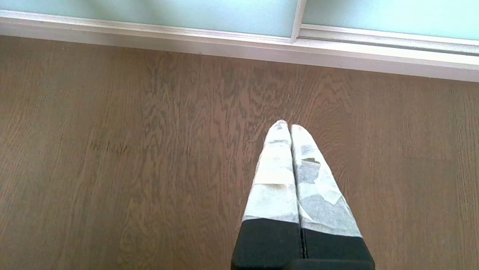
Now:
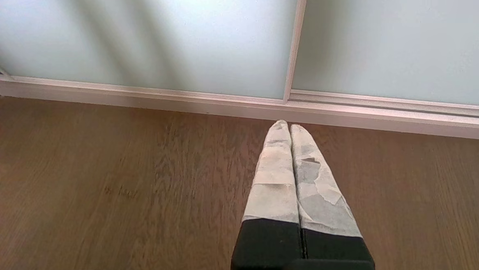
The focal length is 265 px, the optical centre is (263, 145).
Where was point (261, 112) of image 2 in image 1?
[265, 53]
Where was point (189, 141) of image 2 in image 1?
[181, 88]
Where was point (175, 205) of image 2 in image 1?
[169, 162]
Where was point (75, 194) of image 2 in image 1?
[59, 149]
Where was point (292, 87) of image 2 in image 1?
[302, 22]
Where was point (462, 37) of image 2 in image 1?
out of view
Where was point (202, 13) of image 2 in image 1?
out of view
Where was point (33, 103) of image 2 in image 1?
out of view
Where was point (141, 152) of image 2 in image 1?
[127, 101]
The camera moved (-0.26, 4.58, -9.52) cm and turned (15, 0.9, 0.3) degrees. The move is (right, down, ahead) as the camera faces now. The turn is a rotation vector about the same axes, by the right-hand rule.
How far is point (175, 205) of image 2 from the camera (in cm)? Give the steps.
Same point in image 1: (169, 162)
Lens distortion: small
Corrected for the turn = (169, 162) rotated by (-15, -0.9, -0.3) degrees = (159, 235)
Parallax in y = 235 − 205 = 30 px
Pixels from centre = 235 − 145 = 90 px
Depth = (focal length × move down − pixels from centre × move ahead) / parallax = (265 × 4.58 − 90 × (-9.52)) / 30 = (1213.7 − (-856.8)) / 30 = 2070.5 / 30 = 69.0 cm
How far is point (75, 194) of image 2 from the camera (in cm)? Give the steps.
Same point in image 1: (59, 149)
Lens distortion: small
Corrected for the turn = (59, 149) rotated by (-15, -0.9, -0.3) degrees = (44, 222)
Parallax in x = 44 − 75 = -31 px
Pixels from centre = 44 − 263 = -219 px
Depth = (focal length × move right − pixels from centre × move ahead) / parallax = (265 × (-0.26) − (-219) × (-9.52)) / (-31) = (-68.9 − 2084.88) / (-31) = -2153.78 / (-31) = 69.5 cm
